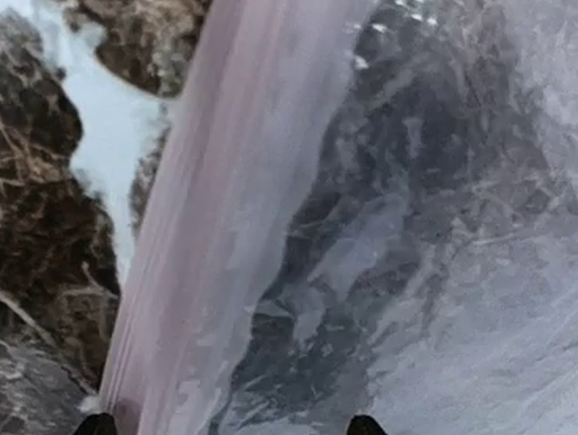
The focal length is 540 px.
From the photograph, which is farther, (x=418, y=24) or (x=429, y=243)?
(x=429, y=243)

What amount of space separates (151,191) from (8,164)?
0.85 inches

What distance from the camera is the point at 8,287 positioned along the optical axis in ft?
0.258

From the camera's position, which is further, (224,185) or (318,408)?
(318,408)

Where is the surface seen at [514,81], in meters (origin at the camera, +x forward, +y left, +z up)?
(0.090, -0.041, 0.024)

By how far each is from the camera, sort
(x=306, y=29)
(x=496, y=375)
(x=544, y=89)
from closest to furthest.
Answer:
(x=306, y=29) < (x=544, y=89) < (x=496, y=375)

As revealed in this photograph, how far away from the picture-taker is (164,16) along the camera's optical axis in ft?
0.217

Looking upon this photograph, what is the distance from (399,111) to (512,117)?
0.026 metres

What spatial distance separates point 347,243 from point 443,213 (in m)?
0.020

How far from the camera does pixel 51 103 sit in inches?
2.63

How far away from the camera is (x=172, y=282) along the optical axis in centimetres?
8.6

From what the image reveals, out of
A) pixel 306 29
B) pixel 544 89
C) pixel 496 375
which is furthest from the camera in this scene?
pixel 496 375

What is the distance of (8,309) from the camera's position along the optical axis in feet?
0.264

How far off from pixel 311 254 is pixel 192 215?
0.022 m

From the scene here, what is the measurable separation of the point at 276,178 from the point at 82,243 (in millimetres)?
32

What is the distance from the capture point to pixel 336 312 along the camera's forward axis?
10.0cm

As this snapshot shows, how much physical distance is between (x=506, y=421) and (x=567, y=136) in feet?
0.277

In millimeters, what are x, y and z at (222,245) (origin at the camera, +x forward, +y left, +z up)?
(85, 10, -4)

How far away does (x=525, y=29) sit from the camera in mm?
85

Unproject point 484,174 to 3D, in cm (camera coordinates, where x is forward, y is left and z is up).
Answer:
(9.7, -3.7, 0.8)

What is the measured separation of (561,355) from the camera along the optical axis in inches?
5.36

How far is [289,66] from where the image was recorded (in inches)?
2.93
